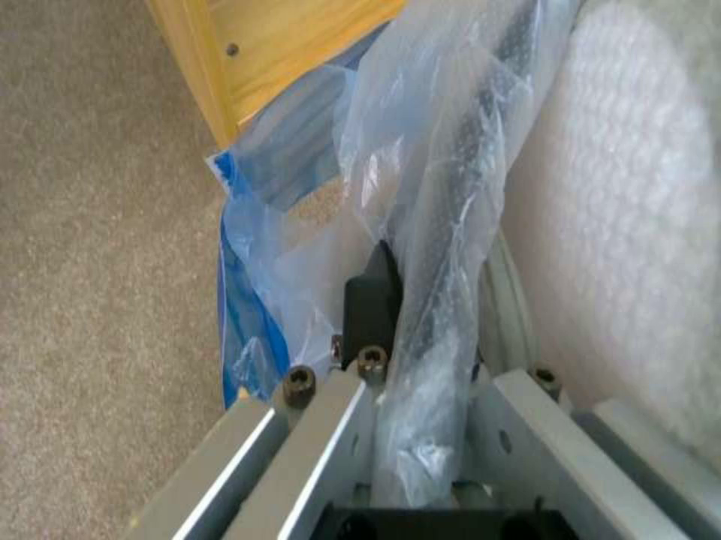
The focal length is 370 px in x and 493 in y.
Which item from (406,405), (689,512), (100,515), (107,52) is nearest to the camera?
(689,512)

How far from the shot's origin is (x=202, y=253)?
43.4 centimetres

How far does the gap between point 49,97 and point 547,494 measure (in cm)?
61.8

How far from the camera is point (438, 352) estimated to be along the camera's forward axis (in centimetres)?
9.4

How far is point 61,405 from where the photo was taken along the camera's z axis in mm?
381

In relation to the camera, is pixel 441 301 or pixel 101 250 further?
pixel 101 250

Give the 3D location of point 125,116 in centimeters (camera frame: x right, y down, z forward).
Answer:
(-30.2, -15.3, 46.9)

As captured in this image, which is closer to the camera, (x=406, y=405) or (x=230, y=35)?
(x=406, y=405)

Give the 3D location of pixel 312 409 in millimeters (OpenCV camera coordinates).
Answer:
(-10, 22, 80)

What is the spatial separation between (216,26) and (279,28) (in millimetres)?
70

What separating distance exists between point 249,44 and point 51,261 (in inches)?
11.55

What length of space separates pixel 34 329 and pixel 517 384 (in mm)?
500

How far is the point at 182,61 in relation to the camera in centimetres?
43.7

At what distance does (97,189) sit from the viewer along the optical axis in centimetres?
44.1

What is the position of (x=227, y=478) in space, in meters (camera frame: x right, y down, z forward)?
(-0.024, 0.029, 0.068)

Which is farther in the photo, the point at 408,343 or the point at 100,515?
the point at 100,515

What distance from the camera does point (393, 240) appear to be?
134mm

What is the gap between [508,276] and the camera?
12.1 centimetres

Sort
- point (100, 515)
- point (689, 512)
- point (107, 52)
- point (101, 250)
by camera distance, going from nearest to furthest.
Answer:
point (689, 512), point (100, 515), point (101, 250), point (107, 52)

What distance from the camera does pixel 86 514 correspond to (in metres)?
0.359

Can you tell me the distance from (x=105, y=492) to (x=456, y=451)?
1.352ft

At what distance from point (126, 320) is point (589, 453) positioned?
456 millimetres

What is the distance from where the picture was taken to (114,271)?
420 millimetres
